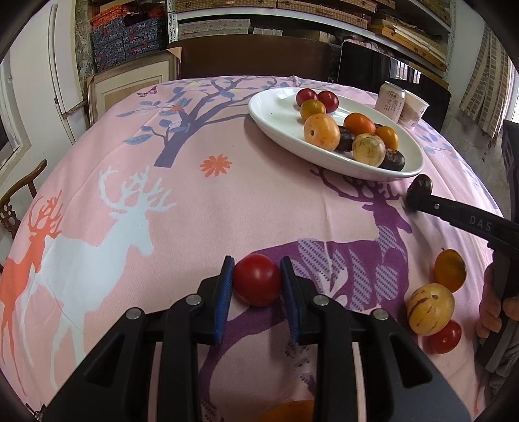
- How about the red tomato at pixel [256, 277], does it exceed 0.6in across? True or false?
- True.
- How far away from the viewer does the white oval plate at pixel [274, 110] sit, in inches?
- Roughly 11.0in.
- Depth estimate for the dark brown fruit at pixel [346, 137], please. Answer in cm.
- Roughly 20.4cm.
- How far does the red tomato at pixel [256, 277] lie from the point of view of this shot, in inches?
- Roughly 4.1in.
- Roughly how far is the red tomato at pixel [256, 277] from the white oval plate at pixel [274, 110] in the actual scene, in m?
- Roughly 0.265m.
